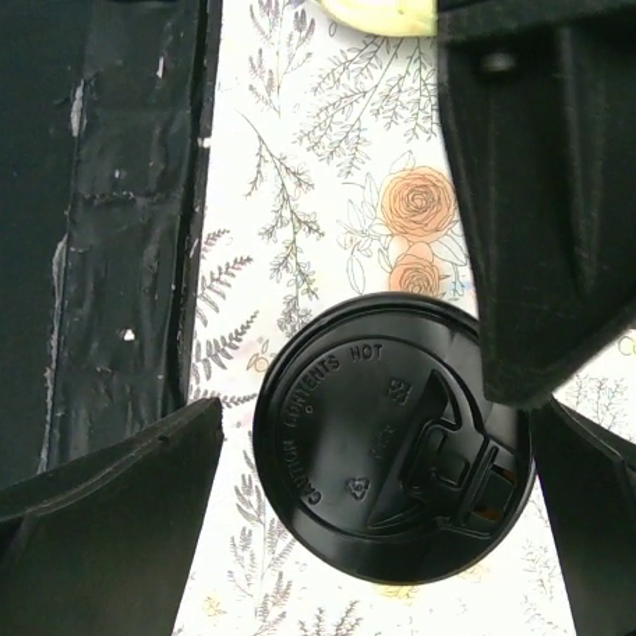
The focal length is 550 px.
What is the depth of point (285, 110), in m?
0.293
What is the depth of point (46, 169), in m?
0.302
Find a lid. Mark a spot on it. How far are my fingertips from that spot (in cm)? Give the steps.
Where the fingertips would meet: pixel (376, 411), depth ≈ 14.9 cm
Lid: pixel (398, 474), depth ≈ 15.8 cm
Forward = object depth − fingertip depth = 15.8 − 14.9 = 0.9 cm
Right of the fingertips ≈ 0.6 cm
Down from the fingertips ≈ 2.0 cm
Total distance = √(forward² + right² + down²) = √(0.9² + 0.6² + 2.0²) = 2.3 cm
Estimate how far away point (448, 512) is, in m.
0.158
